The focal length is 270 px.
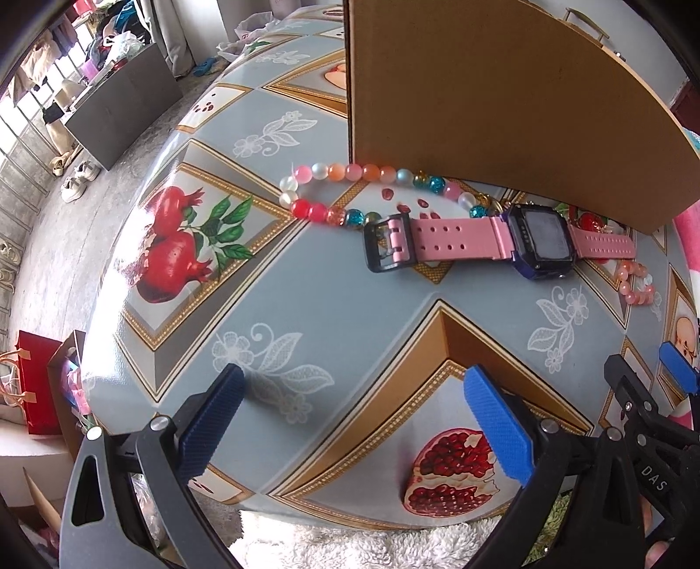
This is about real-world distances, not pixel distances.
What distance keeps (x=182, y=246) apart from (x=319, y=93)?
152 millimetres

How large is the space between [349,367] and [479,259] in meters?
0.082

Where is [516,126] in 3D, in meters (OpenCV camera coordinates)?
(0.077, -0.078, 0.088)

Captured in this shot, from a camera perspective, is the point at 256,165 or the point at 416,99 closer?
the point at 416,99

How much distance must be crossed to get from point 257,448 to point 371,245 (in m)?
0.105

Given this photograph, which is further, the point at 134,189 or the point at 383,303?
the point at 134,189

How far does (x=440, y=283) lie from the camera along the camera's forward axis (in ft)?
0.397

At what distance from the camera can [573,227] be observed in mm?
121

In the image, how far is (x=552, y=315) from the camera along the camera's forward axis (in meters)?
0.115

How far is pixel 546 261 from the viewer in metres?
0.109

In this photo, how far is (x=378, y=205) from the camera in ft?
0.440

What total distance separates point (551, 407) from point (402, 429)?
0.265ft

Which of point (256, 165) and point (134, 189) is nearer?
point (256, 165)

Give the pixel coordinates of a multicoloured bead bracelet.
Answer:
(350, 188)

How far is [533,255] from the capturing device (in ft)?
0.359

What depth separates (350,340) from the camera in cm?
11.4

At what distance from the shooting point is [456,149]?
0.113m

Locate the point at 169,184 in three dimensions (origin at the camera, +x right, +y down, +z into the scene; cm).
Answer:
(-12.5, -7.7, 14.4)
